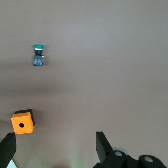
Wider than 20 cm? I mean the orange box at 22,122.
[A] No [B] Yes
A
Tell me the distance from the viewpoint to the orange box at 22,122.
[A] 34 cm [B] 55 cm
B
